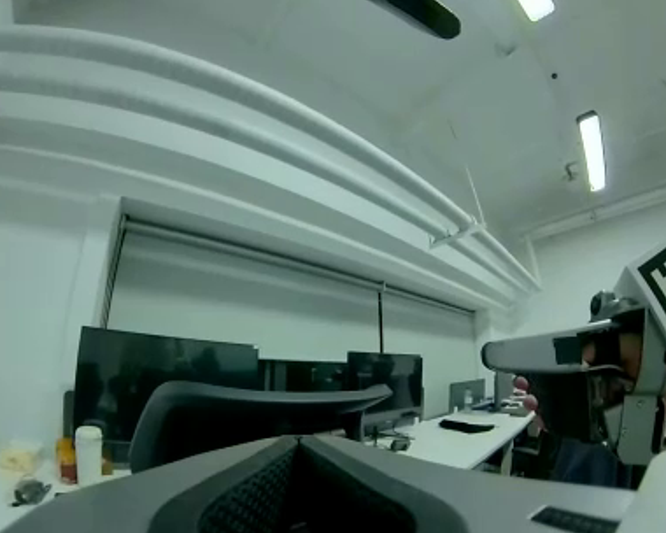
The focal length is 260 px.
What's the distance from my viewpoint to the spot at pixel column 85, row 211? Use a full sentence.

Measured from the camera, the spot at pixel column 85, row 211 is 78cm away.

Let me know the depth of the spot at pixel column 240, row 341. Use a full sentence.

Looking through the camera, the spot at pixel column 240, row 341 is about 124cm away.

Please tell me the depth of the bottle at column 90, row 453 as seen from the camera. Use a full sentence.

The picture puts the bottle at column 90, row 453 at a depth of 41cm.

